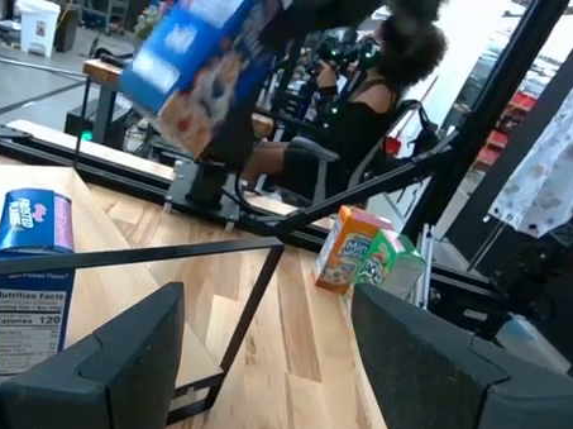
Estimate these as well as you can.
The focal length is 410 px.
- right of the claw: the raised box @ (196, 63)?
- No
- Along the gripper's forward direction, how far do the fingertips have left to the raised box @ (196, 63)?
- Around 19.8 cm to go.
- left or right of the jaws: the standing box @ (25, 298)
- Should be left.
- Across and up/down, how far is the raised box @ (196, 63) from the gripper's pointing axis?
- Aligning the claw with the raised box @ (196, 63) in the tool frame takes 3.8 cm to the left and 6.7 cm up.
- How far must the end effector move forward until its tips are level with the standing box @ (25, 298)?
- I'd say 10.1 cm.
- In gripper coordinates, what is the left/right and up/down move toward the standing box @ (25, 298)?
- It's 12.6 cm to the left and 5.6 cm down in the gripper's frame.
